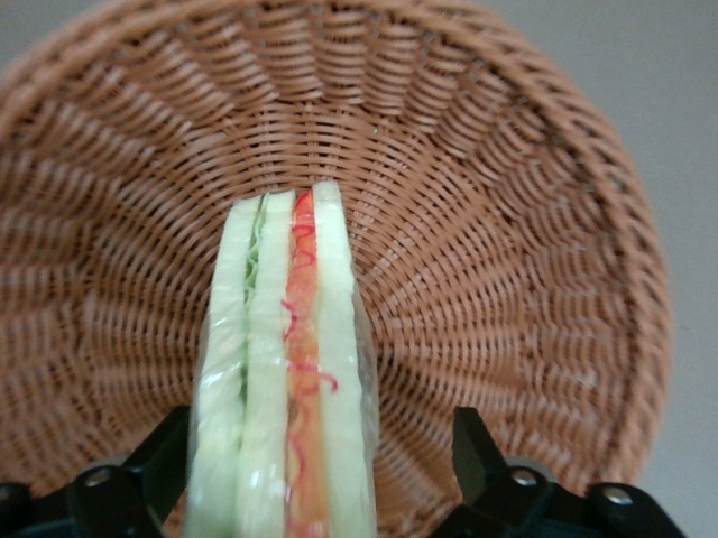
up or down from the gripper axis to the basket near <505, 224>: up
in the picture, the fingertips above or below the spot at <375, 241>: below
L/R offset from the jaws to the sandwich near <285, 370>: 1.1 centimeters left
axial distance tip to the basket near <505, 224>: 5.5 centimeters
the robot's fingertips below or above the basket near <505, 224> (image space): below
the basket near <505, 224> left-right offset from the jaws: 8.1 centimeters right
